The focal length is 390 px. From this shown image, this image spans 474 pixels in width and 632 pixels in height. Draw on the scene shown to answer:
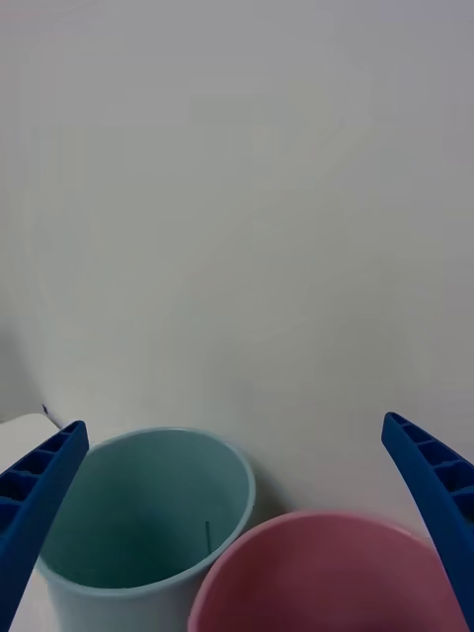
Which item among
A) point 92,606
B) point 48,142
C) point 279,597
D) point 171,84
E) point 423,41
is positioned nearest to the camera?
point 423,41

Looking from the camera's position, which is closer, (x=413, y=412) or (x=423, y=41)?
(x=423, y=41)

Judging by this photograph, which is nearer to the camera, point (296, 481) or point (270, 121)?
point (270, 121)

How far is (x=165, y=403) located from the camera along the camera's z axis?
45.6cm

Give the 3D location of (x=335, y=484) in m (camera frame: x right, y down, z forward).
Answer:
(0.078, 0.126, 0.294)

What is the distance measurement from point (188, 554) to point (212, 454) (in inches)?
4.83

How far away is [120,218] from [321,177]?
25.3cm

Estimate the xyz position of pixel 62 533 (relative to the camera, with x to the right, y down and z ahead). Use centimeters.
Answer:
(-13.8, 17.4, 31.0)

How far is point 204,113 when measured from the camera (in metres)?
0.289

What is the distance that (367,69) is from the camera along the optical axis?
199 millimetres

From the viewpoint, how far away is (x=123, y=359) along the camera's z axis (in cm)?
50.7

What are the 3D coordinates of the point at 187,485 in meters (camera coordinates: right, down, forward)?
(-0.045, 0.163, 0.379)

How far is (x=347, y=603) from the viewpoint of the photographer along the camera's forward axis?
0.269 m

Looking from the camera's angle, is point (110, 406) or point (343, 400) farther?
point (110, 406)

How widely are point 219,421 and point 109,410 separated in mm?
278

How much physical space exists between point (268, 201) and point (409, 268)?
106 mm

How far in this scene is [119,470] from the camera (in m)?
0.369

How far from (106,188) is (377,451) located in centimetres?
36.9

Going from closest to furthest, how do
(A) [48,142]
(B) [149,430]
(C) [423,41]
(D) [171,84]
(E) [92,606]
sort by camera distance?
1. (C) [423,41]
2. (E) [92,606]
3. (D) [171,84]
4. (B) [149,430]
5. (A) [48,142]

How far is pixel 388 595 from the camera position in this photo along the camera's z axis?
0.256m

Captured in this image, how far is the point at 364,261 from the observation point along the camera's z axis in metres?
0.229

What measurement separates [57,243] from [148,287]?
23.8 centimetres

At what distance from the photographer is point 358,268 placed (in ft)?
0.764
